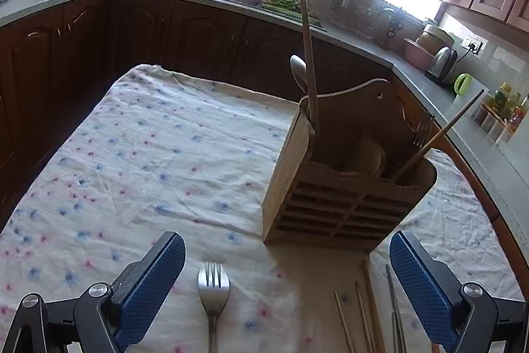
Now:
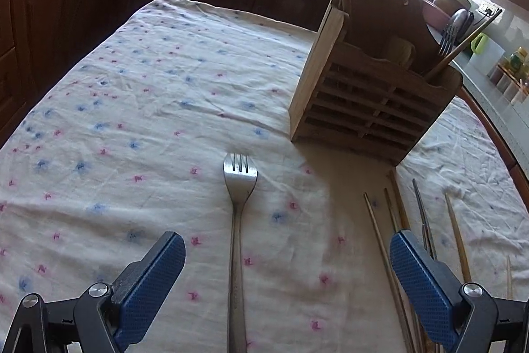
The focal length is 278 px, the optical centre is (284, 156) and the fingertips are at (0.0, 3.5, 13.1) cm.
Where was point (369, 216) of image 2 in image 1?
[338, 313]
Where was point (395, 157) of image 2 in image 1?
[368, 246]
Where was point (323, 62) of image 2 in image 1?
[291, 177]
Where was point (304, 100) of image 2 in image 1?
[274, 208]
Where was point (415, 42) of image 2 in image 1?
[387, 144]
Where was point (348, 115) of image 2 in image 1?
[317, 221]
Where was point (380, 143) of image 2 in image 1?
[352, 238]
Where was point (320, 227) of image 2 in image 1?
[290, 330]
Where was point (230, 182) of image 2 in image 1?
[204, 296]
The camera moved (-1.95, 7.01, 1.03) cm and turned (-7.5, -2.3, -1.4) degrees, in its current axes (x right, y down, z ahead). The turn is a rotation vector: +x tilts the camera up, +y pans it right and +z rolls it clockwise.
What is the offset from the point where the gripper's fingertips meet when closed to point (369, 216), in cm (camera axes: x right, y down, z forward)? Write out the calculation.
In image 1: (338, 313)
Lens distortion: too large to triangulate
Depth by eye ≈ 25.0 cm
Right of the camera ≈ 8.1 cm
Down from the camera ≈ 5.7 cm
From the fingertips = (right, down, depth) - fingertips = (8.1, 5.7, 25.0) - (0.0, 3.5, 13.1) = (8.1, 2.2, 11.9) cm
Would the fingertips close on that exact spot? no
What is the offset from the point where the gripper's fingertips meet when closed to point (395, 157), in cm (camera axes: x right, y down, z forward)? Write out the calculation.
In image 1: (368, 246)
Lens distortion: too large to triangulate
Depth by eye ≈ 31.0 cm
Right of the camera ≈ 13.2 cm
Down from the camera ≈ 0.0 cm
From the fingertips = (right, down, depth) - fingertips = (13.2, 0.0, 31.0) - (0.0, 3.5, 13.1) = (13.2, -3.5, 17.9) cm
Would the fingertips close on that exact spot? no
